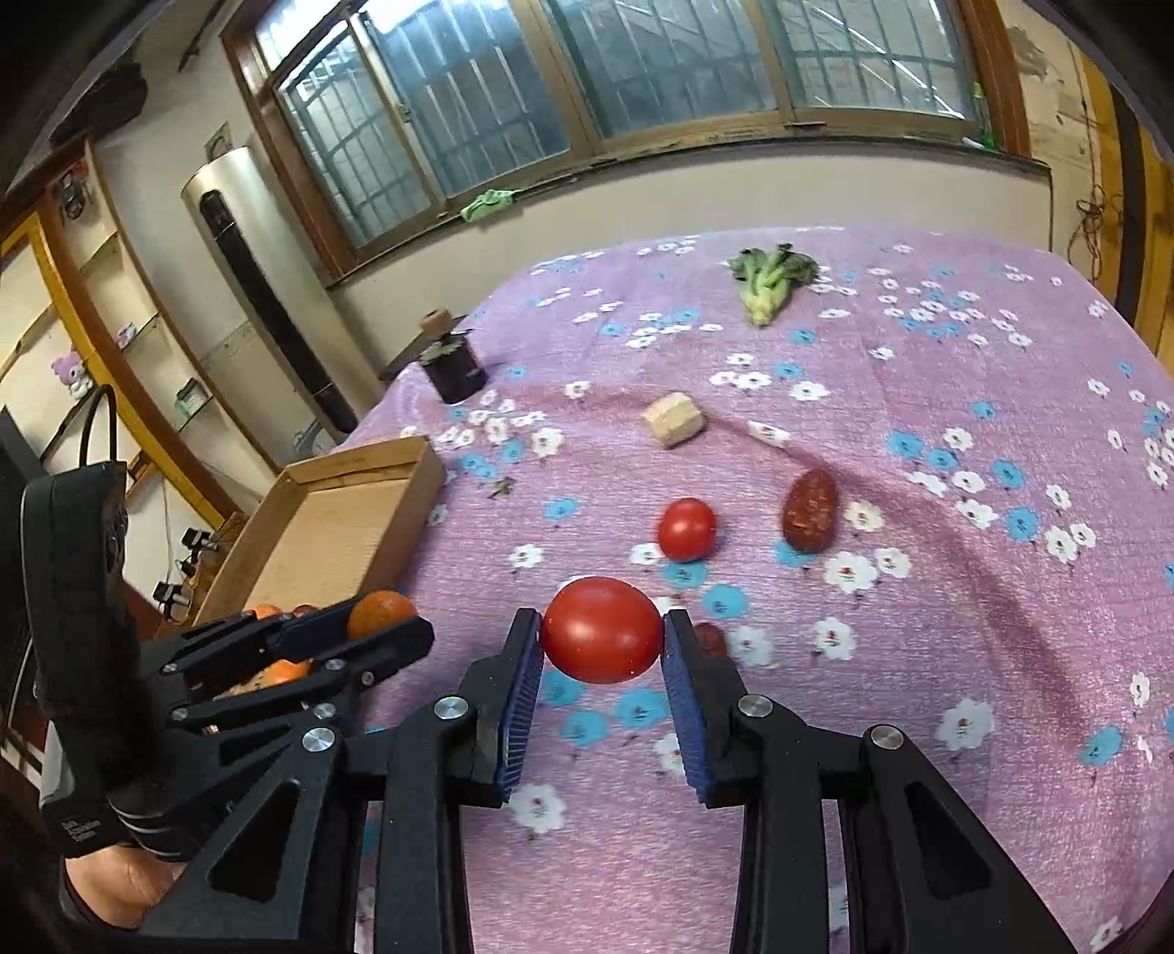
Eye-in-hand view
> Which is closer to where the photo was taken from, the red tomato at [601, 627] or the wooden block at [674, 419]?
red tomato
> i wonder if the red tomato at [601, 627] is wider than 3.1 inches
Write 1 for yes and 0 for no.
0
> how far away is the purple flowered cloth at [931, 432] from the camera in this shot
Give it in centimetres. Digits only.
22.3
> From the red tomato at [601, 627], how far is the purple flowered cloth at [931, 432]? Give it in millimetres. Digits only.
247
